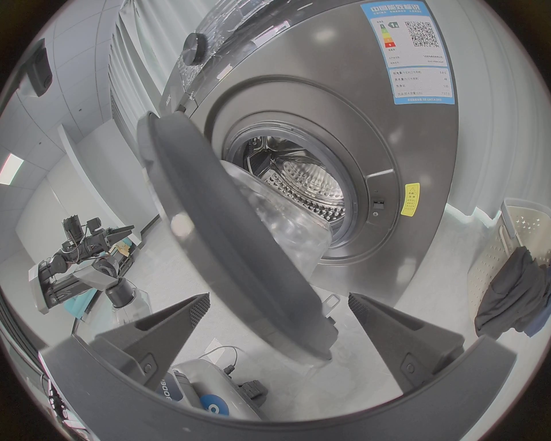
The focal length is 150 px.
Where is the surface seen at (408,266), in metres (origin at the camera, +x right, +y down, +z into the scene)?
(0.264, 0.092, 0.229)

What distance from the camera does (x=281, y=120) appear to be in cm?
19.1

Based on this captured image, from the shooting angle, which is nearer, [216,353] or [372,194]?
[372,194]

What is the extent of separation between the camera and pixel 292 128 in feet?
0.62

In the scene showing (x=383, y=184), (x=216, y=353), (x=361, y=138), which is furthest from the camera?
(x=216, y=353)

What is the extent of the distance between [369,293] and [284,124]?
0.49 m

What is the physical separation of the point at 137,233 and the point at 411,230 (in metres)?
3.32

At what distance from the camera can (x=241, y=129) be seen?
240mm

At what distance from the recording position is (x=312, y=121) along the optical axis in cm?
17.0

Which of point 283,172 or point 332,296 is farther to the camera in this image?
point 283,172

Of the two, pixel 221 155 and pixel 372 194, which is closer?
pixel 372 194

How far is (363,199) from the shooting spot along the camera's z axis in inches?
8.19

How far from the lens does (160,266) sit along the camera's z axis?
128.7cm

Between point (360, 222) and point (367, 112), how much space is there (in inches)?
6.82

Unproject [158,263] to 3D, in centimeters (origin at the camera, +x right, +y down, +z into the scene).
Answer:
(-128.7, 46.9, 135.0)

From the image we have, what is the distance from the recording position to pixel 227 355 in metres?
0.49

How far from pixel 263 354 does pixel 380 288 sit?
49.2 cm

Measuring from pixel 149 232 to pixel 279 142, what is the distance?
3014mm

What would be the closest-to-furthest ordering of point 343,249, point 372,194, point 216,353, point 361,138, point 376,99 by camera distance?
point 376,99 → point 361,138 → point 372,194 → point 343,249 → point 216,353

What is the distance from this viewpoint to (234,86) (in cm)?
17.3

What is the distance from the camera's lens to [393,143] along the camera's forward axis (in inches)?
5.05

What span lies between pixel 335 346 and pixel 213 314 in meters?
0.61

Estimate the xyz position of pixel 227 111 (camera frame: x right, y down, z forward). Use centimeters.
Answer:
(-8.5, -19.3, 22.3)
